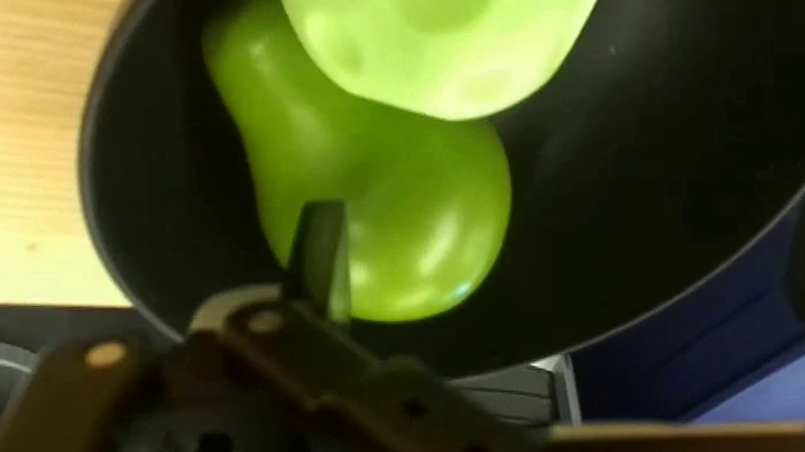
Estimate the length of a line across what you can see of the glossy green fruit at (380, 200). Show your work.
Actual size ≈ 7.7 cm
Opposite edges: (221, 97), (489, 271)
Size in pixels = √((489 - 221)² + (271 - 97)²) = 320 px
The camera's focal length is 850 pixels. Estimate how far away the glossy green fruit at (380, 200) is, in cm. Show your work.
Depth = focal length · actual size / size in pixels = 850 · 7.7 / 320 = 20.5 cm
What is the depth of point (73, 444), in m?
0.09
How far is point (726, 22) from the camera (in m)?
0.21
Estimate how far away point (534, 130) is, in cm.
25.6
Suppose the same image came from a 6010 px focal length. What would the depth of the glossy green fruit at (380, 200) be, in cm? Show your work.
Depth = focal length · actual size / size in pixels = 6010 · 7.7 / 320 = 144.6 cm
